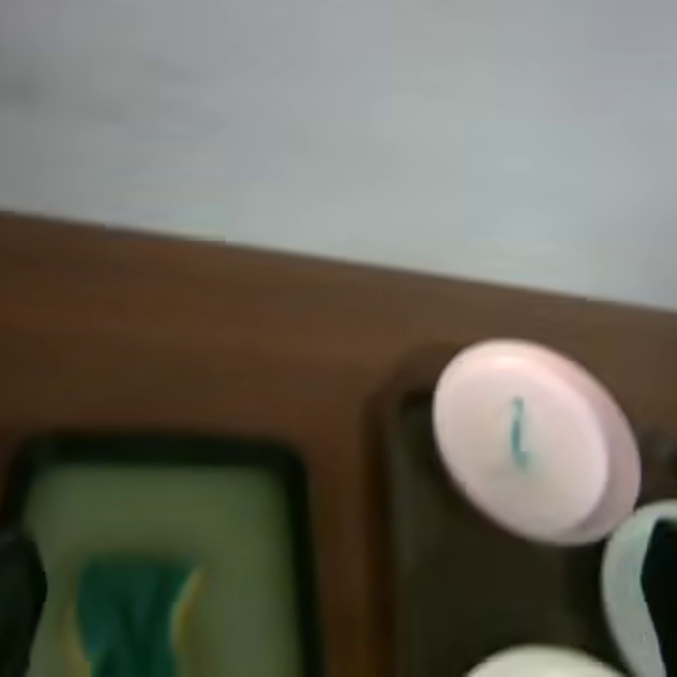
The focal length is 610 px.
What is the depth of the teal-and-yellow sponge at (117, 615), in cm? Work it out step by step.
Physical size: about 5.7 cm
Endpoints: (76, 615), (177, 615)
Apparent size = 177 - 76 = 101 px
Depth = focal length * physical size / apparent size = 610 * 5.7 / 101 = 34.4 cm
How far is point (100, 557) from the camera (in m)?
0.383
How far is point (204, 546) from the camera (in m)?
0.404
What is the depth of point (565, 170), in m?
0.609
